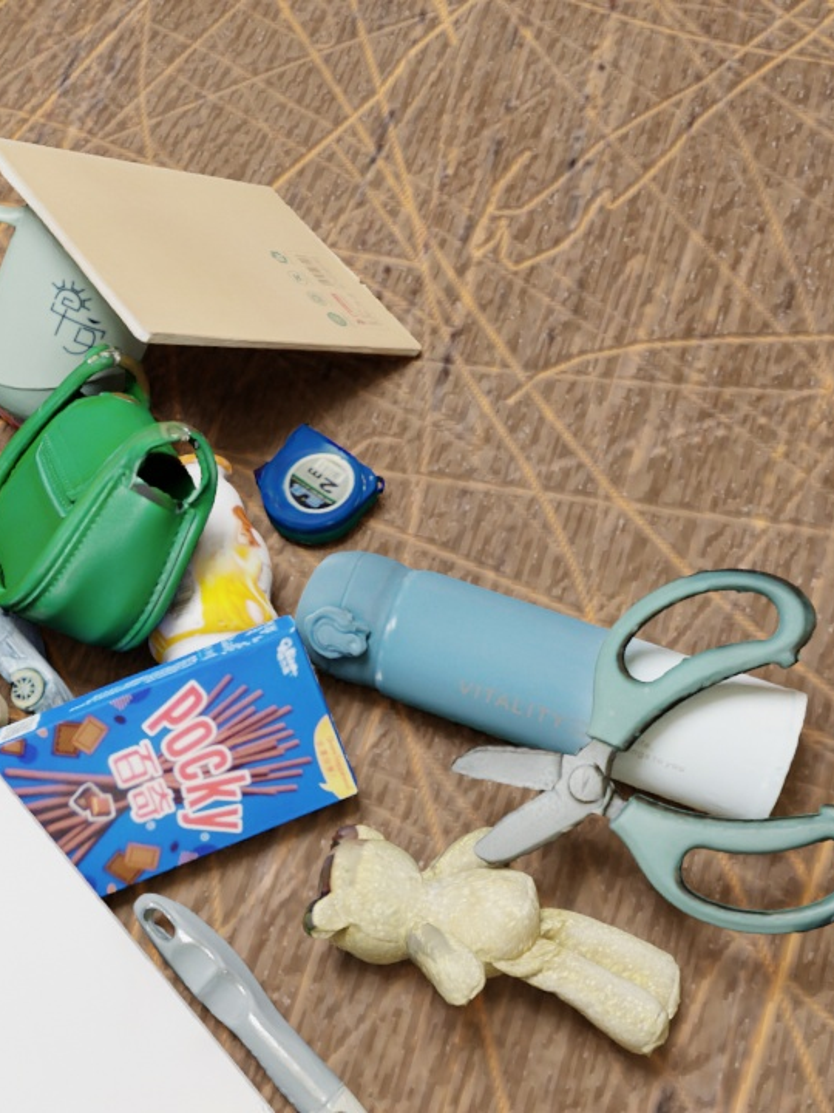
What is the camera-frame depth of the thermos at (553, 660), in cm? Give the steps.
Edges: (299, 598), (792, 763)
Actual size parallel to the image plane ≈ 23.3 cm
Apparent size = √((792 − 299)² + (763 − 598)²) = 520 px
Focal length ≈ 1420 px
Distance from the camera = focal length × actual size / apparent size = 1420 × 23.3 / 520 = 63.6 cm
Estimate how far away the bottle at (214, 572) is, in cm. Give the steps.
Edges: (226, 463), (155, 660)
Actual size parallel to the image plane ≈ 10.1 cm
Apparent size = √((226 − 155)² + (660 − 463)²) = 209 px
Distance from the camera = focal length × actual size / apparent size = 1420 × 10.1 / 209 = 68.6 cm
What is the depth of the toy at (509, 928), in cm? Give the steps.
Edges: (331, 847), (671, 1019)
Actual size parallel to the image plane ≈ 16.0 cm
Apparent size = √((671 − 331)² + (1019 − 847)²) = 381 px
Distance from the camera = focal length × actual size / apparent size = 1420 × 16.0 / 381 = 59.6 cm
